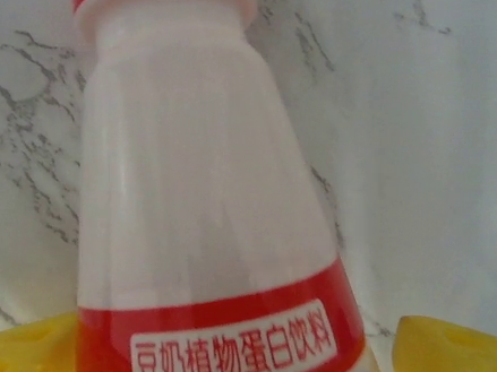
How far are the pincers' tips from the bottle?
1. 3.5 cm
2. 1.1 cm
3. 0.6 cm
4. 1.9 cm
1

